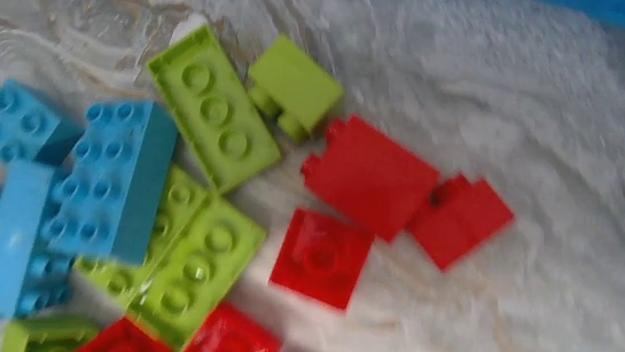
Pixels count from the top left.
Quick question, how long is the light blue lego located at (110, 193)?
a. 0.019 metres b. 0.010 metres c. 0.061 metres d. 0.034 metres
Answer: c. 0.061 metres
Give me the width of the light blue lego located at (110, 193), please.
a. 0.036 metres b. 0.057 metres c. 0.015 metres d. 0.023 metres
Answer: a. 0.036 metres
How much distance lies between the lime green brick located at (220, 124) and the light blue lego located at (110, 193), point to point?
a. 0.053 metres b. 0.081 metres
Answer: a. 0.053 metres
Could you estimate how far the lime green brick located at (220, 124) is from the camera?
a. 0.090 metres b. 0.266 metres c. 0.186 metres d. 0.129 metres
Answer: c. 0.186 metres
